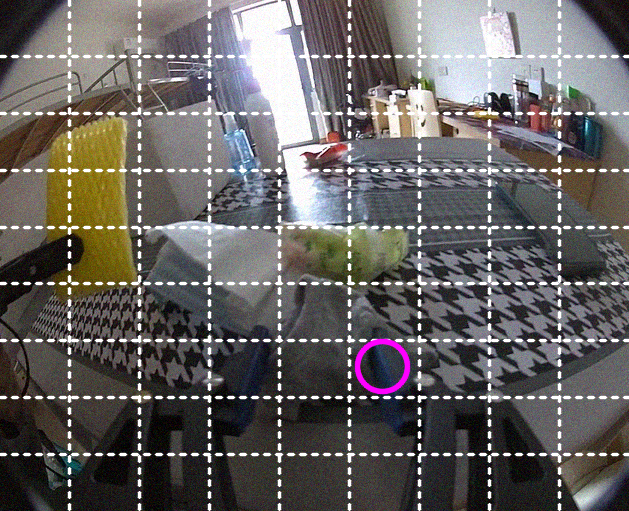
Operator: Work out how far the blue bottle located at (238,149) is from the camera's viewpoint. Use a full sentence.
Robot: From the lens, the blue bottle located at (238,149) is about 43.2 centimeters away.
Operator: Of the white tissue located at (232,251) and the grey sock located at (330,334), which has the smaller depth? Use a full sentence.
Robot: Between the white tissue located at (232,251) and the grey sock located at (330,334), the lens is nearest to the grey sock.
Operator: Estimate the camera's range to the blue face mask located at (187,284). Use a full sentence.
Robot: The z-distance from the camera to the blue face mask located at (187,284) is 14.0 centimeters.
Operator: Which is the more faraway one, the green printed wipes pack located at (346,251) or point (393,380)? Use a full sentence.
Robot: For the green printed wipes pack located at (346,251) versus point (393,380), the deeper object is the green printed wipes pack located at (346,251).
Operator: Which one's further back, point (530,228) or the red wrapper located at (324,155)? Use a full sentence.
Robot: Of the two, point (530,228) and the red wrapper located at (324,155), the farther is the red wrapper located at (324,155).
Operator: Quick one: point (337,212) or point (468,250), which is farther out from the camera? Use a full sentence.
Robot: Between point (468,250) and point (337,212), the one lying at greater depth is point (337,212).
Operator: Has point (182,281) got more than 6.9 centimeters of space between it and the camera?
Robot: Yep
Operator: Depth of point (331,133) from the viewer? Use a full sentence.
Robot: From the look of it, point (331,133) is 314.9 centimeters from the camera.
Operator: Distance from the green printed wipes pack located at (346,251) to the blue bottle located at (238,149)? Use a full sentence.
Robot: Taking depth into account, the blue bottle located at (238,149) and the green printed wipes pack located at (346,251) are 37.6 centimeters apart.
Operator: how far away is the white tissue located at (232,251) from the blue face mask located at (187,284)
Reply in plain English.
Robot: Straight-line distance, the blue face mask located at (187,284) to the white tissue located at (232,251): 3.6 centimeters.
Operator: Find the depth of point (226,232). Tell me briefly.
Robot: Point (226,232) lies at roughly 15.4 centimeters from the camera.
